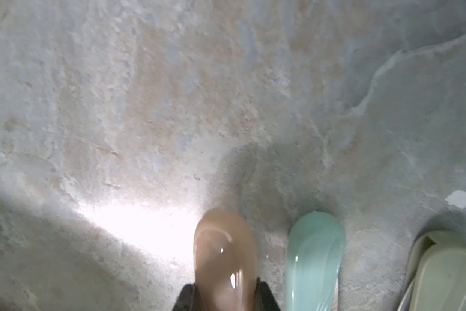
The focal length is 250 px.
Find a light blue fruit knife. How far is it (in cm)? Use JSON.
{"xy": [317, 238], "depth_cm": 10.6}
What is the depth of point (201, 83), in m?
0.097
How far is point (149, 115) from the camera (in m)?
0.102
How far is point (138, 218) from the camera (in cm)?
11.7
